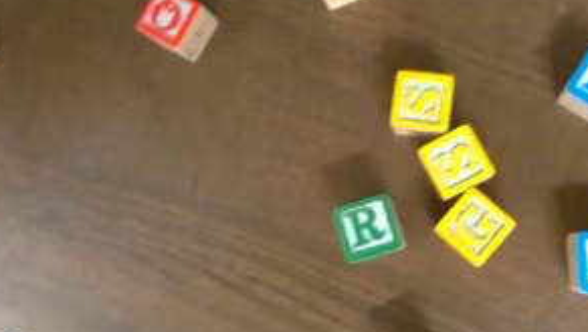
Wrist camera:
[request] If I'm looking through this camera, how far away is the point at [326, 94]? (Unit: m) Number only.
[reply] 0.390
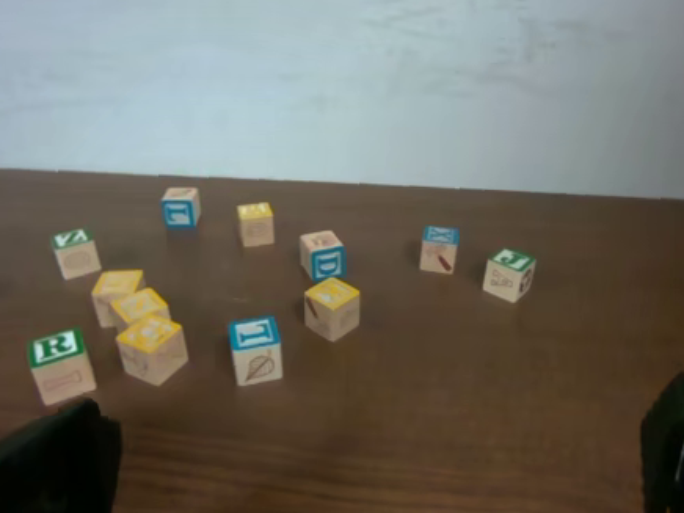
[request] If I'm looking through this camera, how far away is the point at [320, 152]? (Unit: m) Number only.
[reply] 0.615
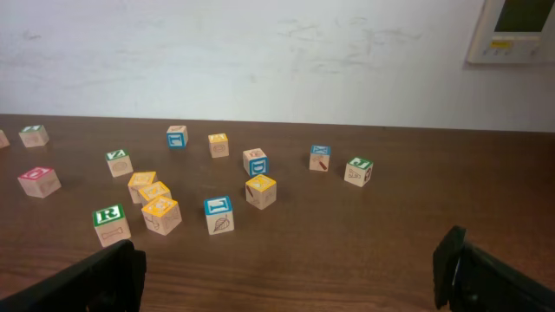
[request] If I'm looking through this camera, how far away is the point at [455, 29]? (Unit: m) Number only.
[reply] 0.515
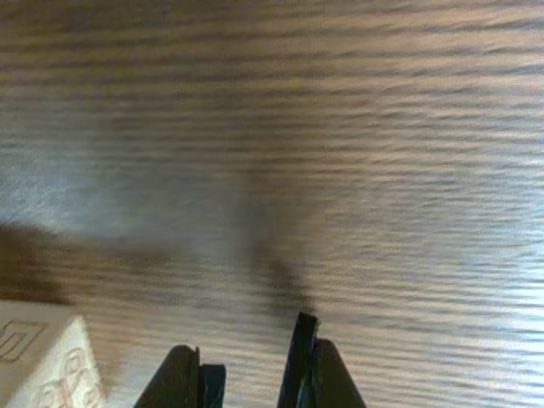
[request] If I'm looking through this camera, how far away is the point at [7, 60]? (Unit: m) Number only.
[reply] 0.091
